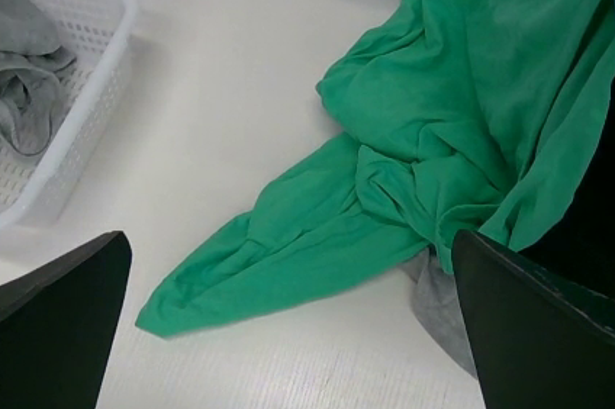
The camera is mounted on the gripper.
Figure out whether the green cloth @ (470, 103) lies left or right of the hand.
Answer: right
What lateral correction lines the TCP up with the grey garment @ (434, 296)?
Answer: right by 11.8 cm
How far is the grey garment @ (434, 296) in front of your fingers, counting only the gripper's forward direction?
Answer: 14.0 cm
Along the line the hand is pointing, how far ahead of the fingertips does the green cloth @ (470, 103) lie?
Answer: 28.8 cm
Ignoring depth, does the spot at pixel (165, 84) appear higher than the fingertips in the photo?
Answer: yes
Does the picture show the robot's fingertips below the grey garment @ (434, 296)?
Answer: no
